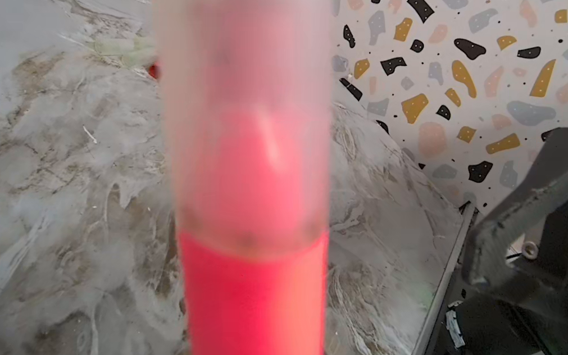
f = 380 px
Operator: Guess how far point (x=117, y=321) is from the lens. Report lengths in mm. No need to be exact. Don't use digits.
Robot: two hundred forty-two millimetres
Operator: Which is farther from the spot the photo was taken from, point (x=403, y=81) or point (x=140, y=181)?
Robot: point (x=403, y=81)
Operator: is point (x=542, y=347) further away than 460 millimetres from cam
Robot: no
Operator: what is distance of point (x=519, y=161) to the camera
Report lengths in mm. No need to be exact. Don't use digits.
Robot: six hundred fifty-three millimetres
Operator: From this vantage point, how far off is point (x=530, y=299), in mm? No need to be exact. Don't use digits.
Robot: one hundred forty-two millimetres
